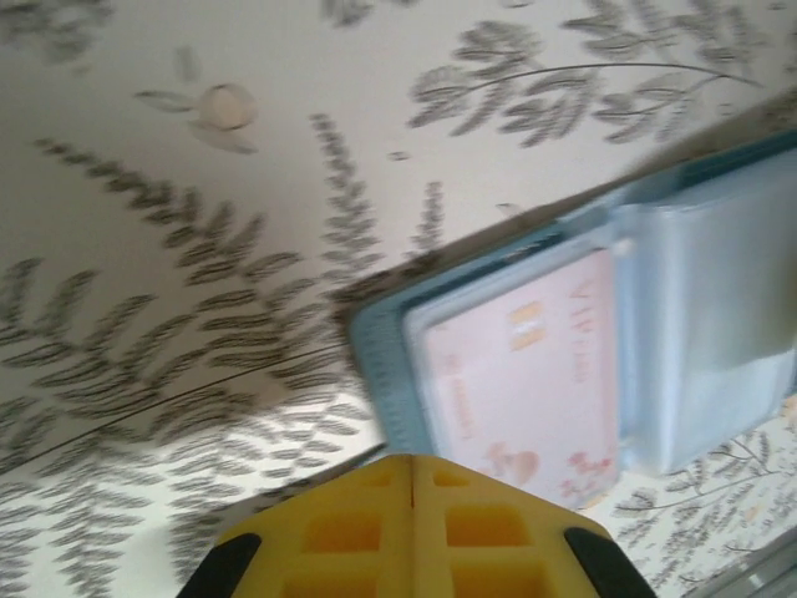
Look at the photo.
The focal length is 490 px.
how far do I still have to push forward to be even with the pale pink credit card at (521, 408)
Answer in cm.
Looks like 3.5cm.
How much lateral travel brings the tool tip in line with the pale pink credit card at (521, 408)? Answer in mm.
Probably 30mm to the right.
